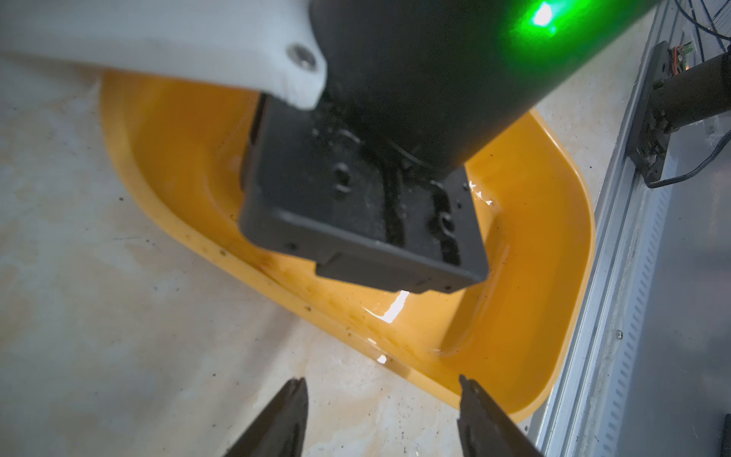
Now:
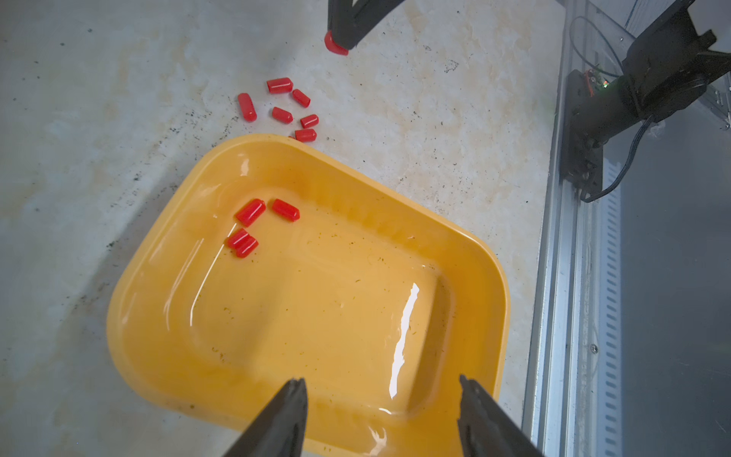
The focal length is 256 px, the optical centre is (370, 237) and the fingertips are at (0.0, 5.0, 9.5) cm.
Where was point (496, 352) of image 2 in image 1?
[568, 313]
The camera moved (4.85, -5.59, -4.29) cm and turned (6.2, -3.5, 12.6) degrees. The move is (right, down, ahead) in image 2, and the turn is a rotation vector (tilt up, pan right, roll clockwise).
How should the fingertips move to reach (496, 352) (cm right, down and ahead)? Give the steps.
In image 1: (568, 313)
Lens distortion: small
Corrected for the turn = (568, 313) rotated by (-6.2, 3.5, -12.6) degrees = (617, 297)
Shift in x = 617 - 496 = 121 px
Pixels from centre = 617 - 370 = 247 px
Depth = (focal length × move right - pixels from centre × move ahead) / shift = (256 × 4.85 - 247 × (-4.29)) / 121 = (1241.6 - (-1059.63)) / 121 = 2301.23 / 121 = 19.0 cm
Right of the camera ≈ 9.3 cm
Down from the camera ≈ 8.0 cm
From the fingertips = (right, down, depth) - fingertips = (9.3, 8.0, 19.0) - (0.0, 5.0, 9.5) = (9.3, 3.0, 9.5) cm
Would closing now pinch that exact spot? no
